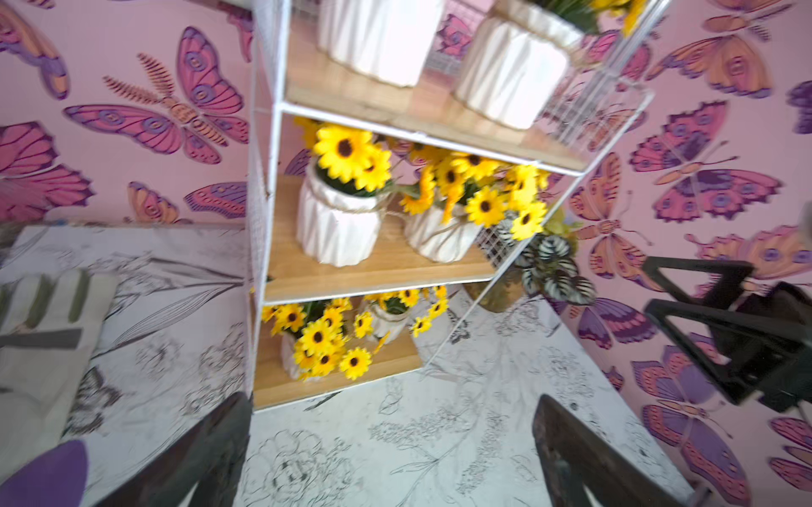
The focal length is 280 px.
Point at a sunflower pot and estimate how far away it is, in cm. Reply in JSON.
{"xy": [517, 58], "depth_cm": 23.3}
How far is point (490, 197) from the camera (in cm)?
27.4
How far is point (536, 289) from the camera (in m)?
0.544
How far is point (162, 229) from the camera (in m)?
0.549
